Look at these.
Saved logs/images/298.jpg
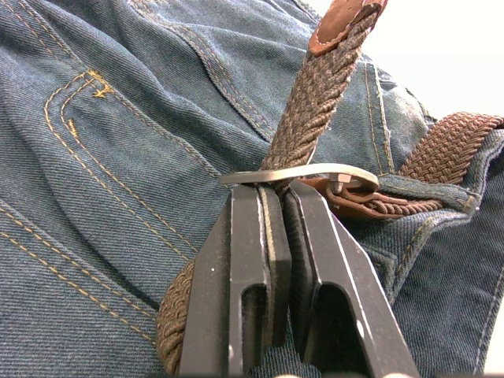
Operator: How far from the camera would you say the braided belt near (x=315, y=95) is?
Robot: ~3.4 inches
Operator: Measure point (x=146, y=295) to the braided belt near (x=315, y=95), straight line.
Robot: ~3.6 inches
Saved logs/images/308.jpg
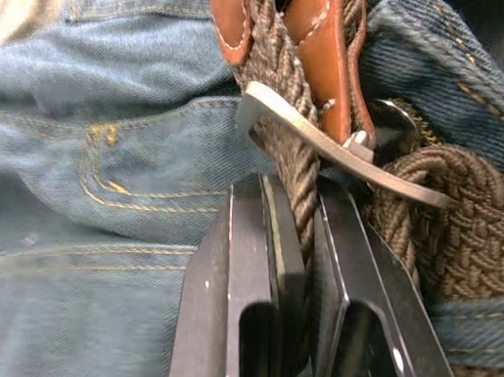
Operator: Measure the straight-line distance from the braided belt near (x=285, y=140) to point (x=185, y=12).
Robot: ~5.3 inches
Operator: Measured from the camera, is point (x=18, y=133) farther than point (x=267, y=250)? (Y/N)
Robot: Y
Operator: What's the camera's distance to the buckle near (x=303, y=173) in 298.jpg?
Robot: ~3.2 inches
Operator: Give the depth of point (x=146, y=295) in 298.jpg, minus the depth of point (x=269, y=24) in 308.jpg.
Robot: 1.4 inches
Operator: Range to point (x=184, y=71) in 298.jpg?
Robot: ~7.8 inches
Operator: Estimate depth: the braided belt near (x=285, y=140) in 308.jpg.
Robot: ~3.1 inches
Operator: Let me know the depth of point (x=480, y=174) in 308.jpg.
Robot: ~2.9 inches
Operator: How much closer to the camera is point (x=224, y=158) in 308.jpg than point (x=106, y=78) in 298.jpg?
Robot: 1.3 inches
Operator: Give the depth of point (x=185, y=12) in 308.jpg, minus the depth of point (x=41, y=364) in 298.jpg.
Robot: 3.4 inches
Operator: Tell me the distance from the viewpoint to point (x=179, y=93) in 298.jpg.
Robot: ~7.3 inches
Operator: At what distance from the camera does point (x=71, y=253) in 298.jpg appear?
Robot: ~4.6 inches
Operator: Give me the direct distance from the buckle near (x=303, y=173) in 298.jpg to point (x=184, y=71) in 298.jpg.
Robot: ~5.8 inches
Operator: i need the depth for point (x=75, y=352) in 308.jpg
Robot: ~5.5 inches
